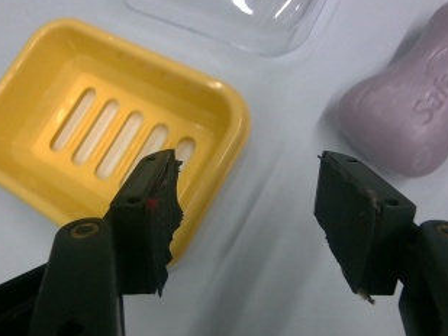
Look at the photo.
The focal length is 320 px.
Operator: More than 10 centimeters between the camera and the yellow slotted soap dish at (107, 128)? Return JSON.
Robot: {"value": true}
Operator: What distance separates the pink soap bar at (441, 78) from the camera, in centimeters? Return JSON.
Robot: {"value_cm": 13.1}
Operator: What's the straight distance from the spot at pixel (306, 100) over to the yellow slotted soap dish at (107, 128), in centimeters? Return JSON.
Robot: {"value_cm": 11.1}
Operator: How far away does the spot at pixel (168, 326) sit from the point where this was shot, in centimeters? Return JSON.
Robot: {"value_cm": 15.4}
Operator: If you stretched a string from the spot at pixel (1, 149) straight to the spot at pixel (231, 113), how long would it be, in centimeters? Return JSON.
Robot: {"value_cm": 12.6}
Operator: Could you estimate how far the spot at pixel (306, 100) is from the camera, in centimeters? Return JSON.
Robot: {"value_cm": 17.1}
